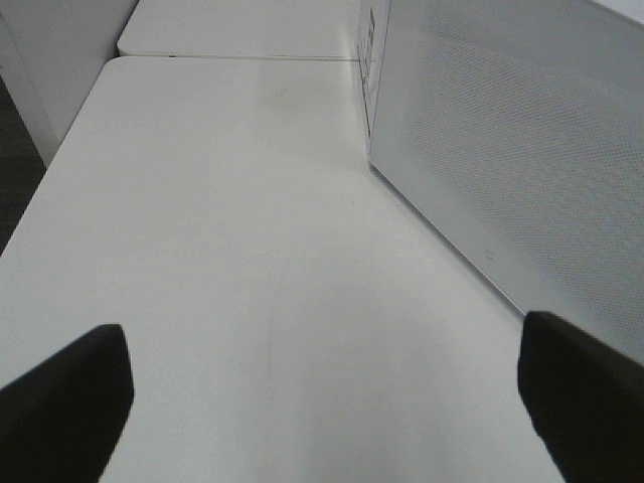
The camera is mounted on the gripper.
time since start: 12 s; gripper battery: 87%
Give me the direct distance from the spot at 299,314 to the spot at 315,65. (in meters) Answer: 0.385
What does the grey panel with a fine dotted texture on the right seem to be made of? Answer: Perforated metal or mesh
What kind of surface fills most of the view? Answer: A plain, pale flat surface
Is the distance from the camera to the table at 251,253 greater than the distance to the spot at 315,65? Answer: Nope
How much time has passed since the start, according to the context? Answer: 12 seconds have passed since the start.
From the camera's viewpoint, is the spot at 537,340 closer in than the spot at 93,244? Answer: Yep
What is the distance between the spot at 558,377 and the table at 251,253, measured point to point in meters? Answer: 0.357
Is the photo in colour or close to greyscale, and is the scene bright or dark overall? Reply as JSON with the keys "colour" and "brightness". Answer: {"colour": "close to greyscale", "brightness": "bright"}
